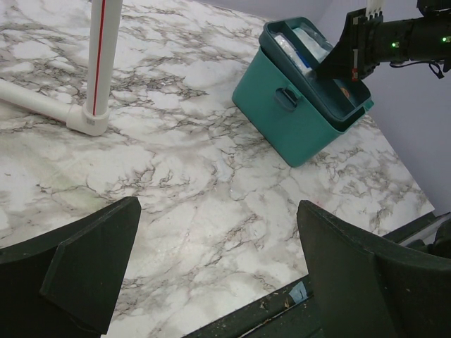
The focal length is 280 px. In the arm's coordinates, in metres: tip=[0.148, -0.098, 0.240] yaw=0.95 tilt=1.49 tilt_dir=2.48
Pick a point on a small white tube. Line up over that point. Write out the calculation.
Small white tube: pixel (106, 12)
Spot straight below the gripper: (137, 290)
Offset right in the image ≈ -0.098 m
Offset up in the image ≈ 0.187 m
Image right, in the arm's axes = (cos(yaw), sin(yaw)) = (cos(0.95), sin(0.95)) = (0.582, 0.813)
Image up, in the arm's axes = (-sin(yaw), cos(yaw)) = (-0.813, 0.582)
Move = offset right × image right + offset up × image up = -0.098 × (0.582, 0.813) + 0.187 × (-0.813, 0.582) = (-0.209, 0.029) m
Target = tip + move = (0.148, -0.098) + (-0.209, 0.029) = (-0.061, -0.069) m
Length of the move = √((-0.209)² + 0.029²) = 0.211 m
Lined up already (within 0.02 m)? 0.211 ≥ 0.02, so no
